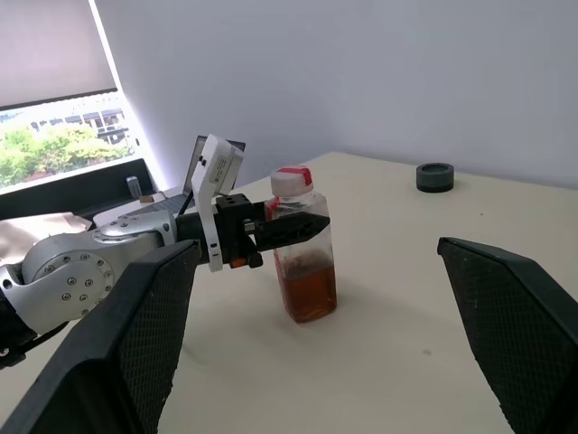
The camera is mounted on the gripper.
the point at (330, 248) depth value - 36.9 cm
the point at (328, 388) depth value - 30.2 cm
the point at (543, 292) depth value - 6.6 cm
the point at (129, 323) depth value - 6.1 cm
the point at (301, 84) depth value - 92.6 cm
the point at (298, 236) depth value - 33.7 cm
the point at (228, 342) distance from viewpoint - 37.0 cm
